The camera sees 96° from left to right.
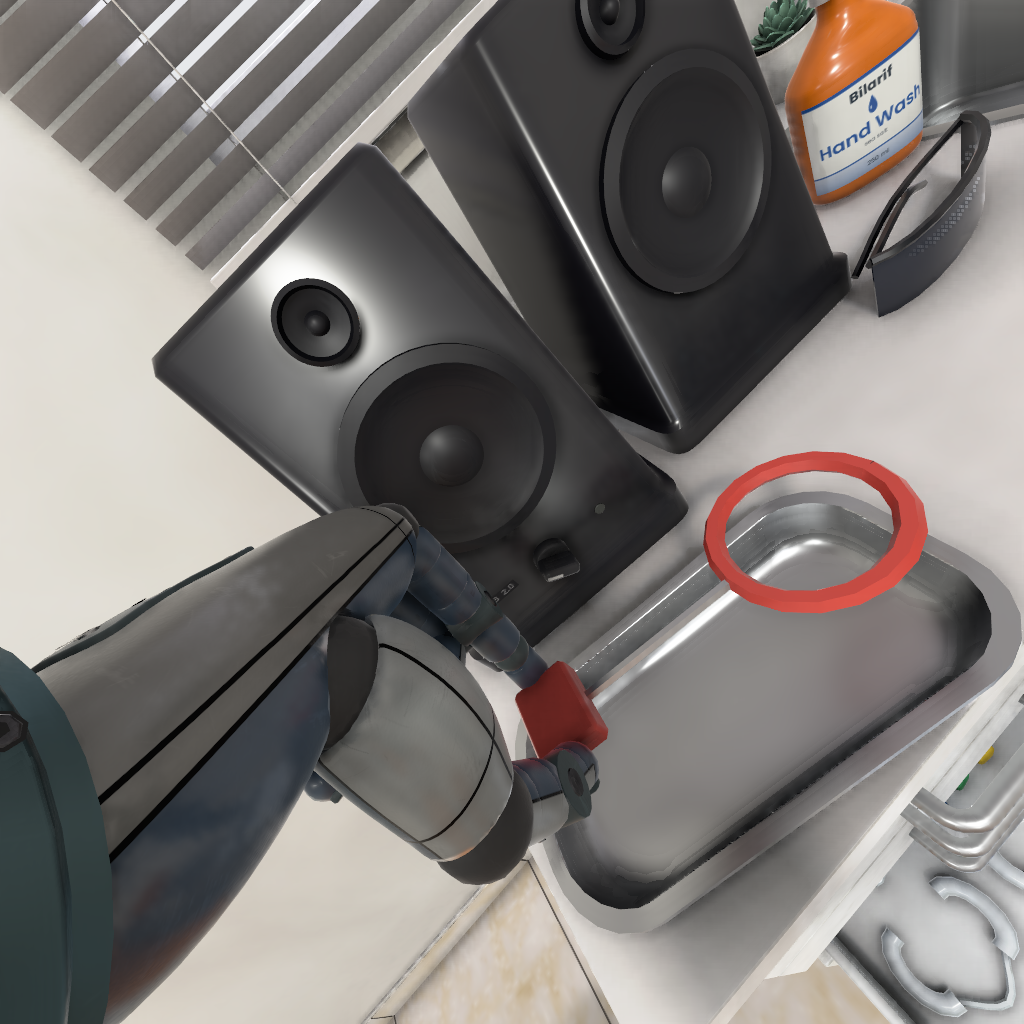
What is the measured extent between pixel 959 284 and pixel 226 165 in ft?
1.741

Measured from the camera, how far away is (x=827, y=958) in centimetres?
45.8

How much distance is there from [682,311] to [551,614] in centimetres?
20.6

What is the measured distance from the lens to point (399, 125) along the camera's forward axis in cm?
43.8

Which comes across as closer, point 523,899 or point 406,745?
point 406,745

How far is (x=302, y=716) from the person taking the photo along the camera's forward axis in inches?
2.51

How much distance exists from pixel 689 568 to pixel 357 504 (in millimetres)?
172

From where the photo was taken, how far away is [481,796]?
3.33 inches

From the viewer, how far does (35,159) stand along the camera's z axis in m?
0.351

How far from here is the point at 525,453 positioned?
9.62 inches

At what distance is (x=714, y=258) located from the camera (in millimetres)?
275

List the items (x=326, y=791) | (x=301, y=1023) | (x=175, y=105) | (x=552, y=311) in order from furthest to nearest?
(x=301, y=1023), (x=175, y=105), (x=552, y=311), (x=326, y=791)

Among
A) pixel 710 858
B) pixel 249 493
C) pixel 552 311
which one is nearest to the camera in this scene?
pixel 710 858

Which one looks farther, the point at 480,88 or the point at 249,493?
the point at 249,493

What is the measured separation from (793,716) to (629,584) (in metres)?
0.112

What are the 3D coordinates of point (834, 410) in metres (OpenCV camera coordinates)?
(0.193, -0.061, 0.276)

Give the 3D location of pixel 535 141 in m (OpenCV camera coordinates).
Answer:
(0.011, -0.180, 0.224)

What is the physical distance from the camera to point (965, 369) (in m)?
0.244

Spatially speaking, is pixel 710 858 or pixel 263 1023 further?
pixel 263 1023

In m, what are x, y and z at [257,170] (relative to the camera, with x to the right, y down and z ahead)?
(-0.227, -0.305, 0.412)

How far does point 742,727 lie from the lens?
20.9cm

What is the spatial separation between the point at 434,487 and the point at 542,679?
115 millimetres

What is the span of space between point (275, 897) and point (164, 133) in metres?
1.017
